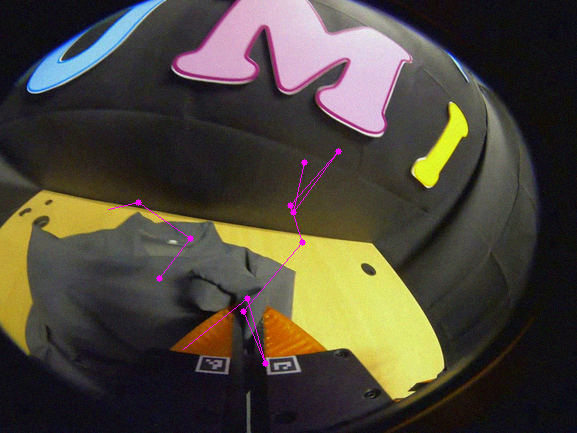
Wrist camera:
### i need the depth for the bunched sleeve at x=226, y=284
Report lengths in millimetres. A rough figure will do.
128 millimeters.

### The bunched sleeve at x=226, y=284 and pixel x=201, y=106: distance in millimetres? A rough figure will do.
261 millimeters.

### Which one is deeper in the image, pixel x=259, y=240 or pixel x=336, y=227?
Pixel x=336, y=227.

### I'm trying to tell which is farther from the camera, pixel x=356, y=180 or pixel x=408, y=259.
Pixel x=408, y=259.

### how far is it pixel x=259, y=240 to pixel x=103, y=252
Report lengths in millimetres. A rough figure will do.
320 millimeters.

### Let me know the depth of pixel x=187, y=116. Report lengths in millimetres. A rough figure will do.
215 millimeters.

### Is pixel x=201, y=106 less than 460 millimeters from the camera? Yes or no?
Yes.

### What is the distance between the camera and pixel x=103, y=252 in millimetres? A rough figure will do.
189 millimeters.

